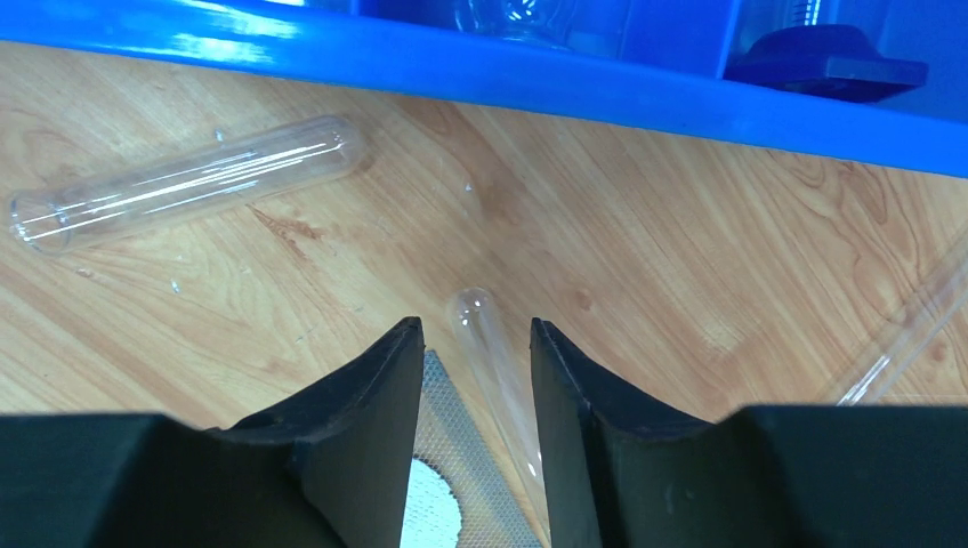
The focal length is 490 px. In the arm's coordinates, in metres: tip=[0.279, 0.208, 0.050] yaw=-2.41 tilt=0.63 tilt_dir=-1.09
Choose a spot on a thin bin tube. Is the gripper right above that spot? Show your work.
Thin bin tube: pixel (91, 211)
Spot straight below the gripper: (446, 294)
Error right in the image ~ -0.115 m
Error up in the image ~ 0.036 m
Image right, in the arm's axes = (cos(yaw), sin(yaw)) = (cos(-2.41), sin(-2.41)) = (-0.744, -0.668)
Image up, in the arm's axes = (-sin(yaw), cos(yaw)) = (0.668, -0.744)
Move = error right * image right + error up * image up = -0.115 * (-0.744, -0.668) + 0.036 * (0.668, -0.744) = (0.110, 0.050) m
New position = tip + move = (0.279, 0.208) + (0.110, 0.050) = (0.389, 0.258) m
Distance to move = sqrt(0.110**2 + 0.050**2) = 0.121 m
Lined up (within 0.02 m)? 0.121 >= 0.02, so no
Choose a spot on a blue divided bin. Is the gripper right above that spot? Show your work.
Blue divided bin: pixel (636, 73)
Spot straight below the gripper: (446, 294)
Error right in the image ~ 0.025 m
Error up in the image ~ 0.067 m
Image right, in the arm's axes = (cos(yaw), sin(yaw)) = (cos(-2.41), sin(-2.41)) = (-0.744, -0.668)
Image up, in the arm's axes = (-sin(yaw), cos(yaw)) = (0.668, -0.744)
Move = error right * image right + error up * image up = 0.025 * (-0.744, -0.668) + 0.067 * (0.668, -0.744) = (0.026, -0.067) m
New position = tip + move = (0.279, 0.208) + (0.026, -0.067) = (0.305, 0.141) m
Distance to move = sqrt(0.026**2 + (-0.067)**2) = 0.072 m
Lined up (within 0.02 m)? 0.072 >= 0.02, so no
